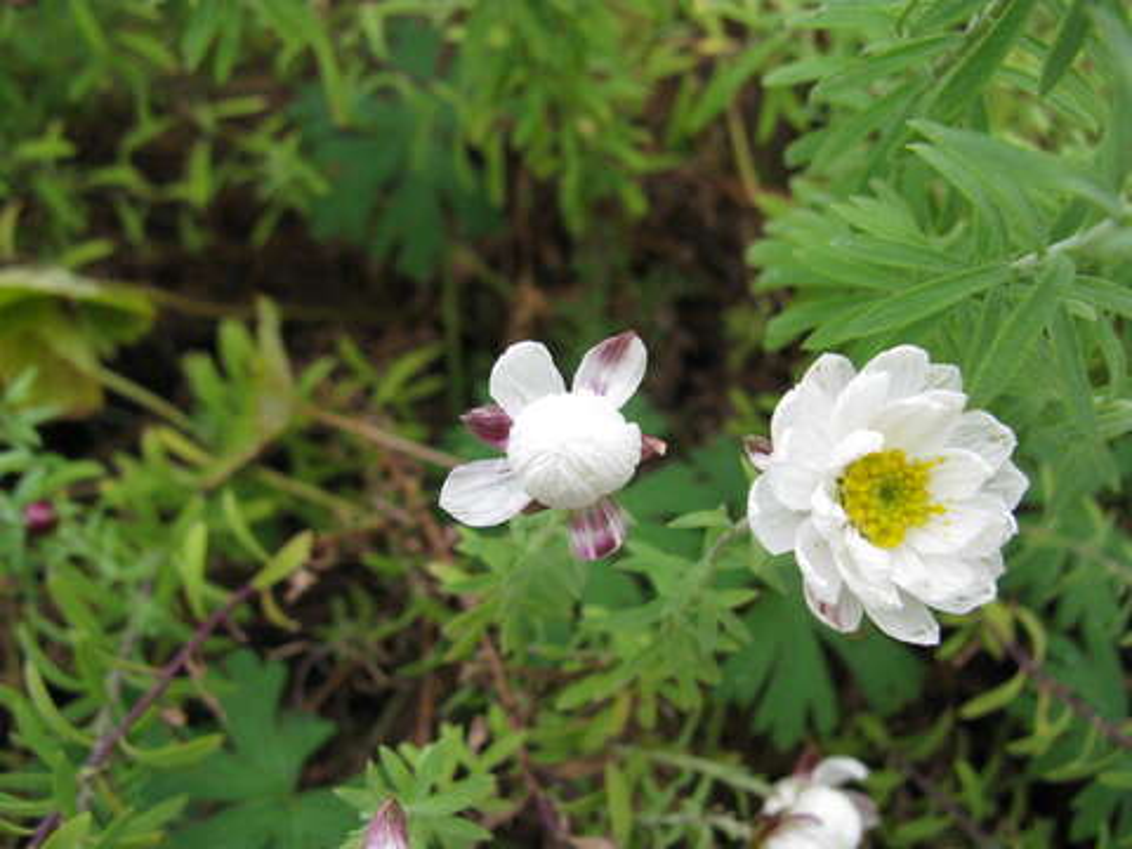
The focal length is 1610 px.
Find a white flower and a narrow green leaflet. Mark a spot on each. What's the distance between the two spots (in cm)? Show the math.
White flower: at (887, 494), depth ≈ 17.3 cm
Narrow green leaflet: at (909, 305), depth ≈ 16.6 cm
Difference in the image plane ≈ 2.0 cm
Depth difference = 17.3 − 16.6 = 0.7 cm
Straight-line distance = √(difference in the image plane² + depth difference²) = √(2.0² + 0.7²) = 2.1 cm
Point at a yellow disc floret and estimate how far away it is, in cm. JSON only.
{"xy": [887, 496], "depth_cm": 17.3}
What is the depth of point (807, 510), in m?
0.16
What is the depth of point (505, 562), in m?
0.19
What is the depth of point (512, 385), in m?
0.17
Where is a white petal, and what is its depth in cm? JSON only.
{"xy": [949, 581], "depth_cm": 16.5}
